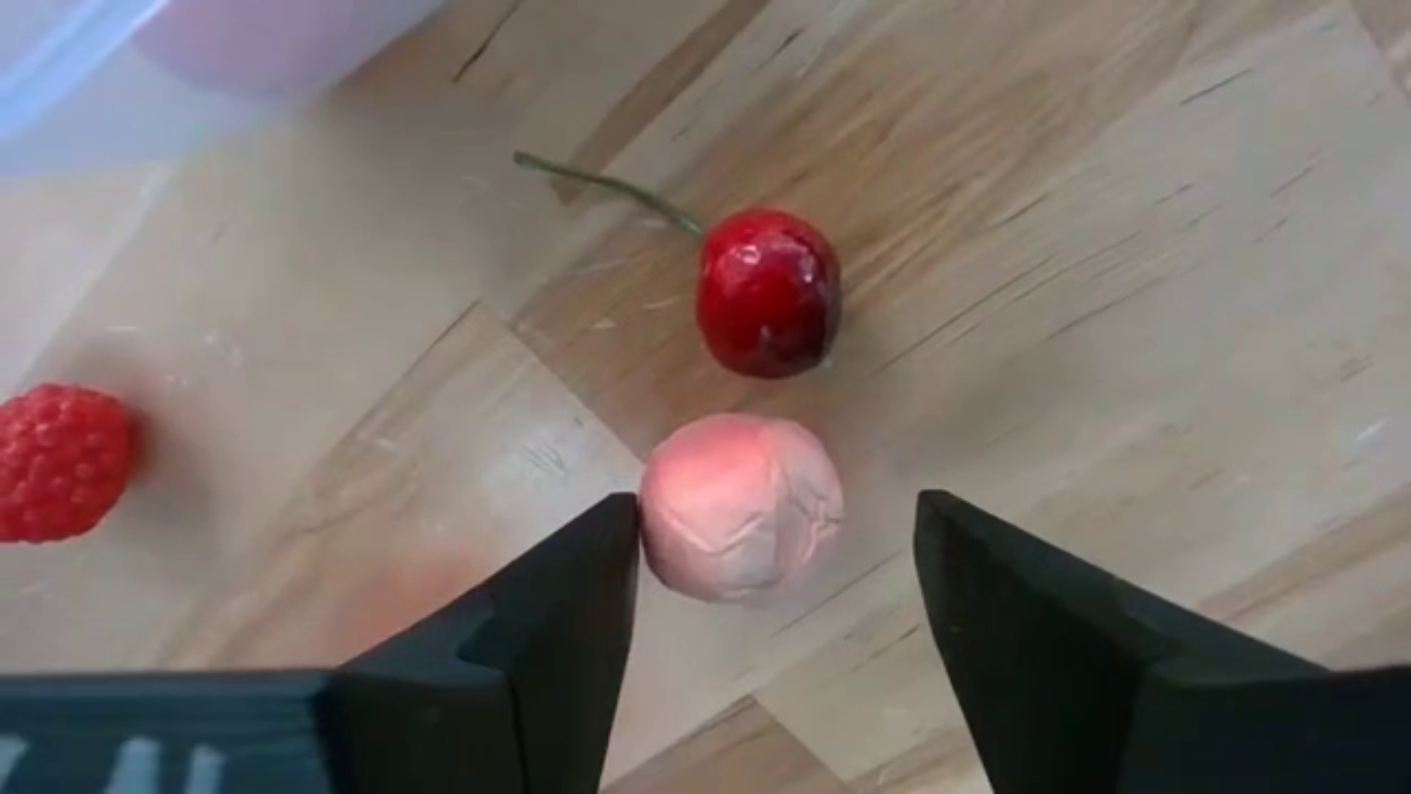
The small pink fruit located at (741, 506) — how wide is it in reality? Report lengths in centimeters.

2.9 cm.

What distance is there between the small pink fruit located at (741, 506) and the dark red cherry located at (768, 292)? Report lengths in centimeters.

2.8 cm.

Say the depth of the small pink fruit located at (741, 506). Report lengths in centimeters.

9.0 cm.

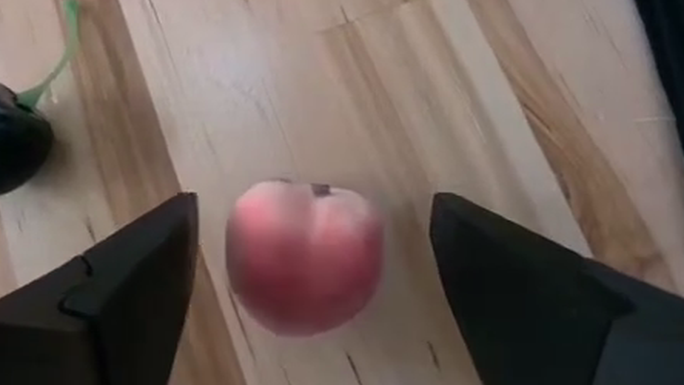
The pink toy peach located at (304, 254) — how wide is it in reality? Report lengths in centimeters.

3.1 cm.

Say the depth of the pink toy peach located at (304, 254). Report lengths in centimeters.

9.3 cm.

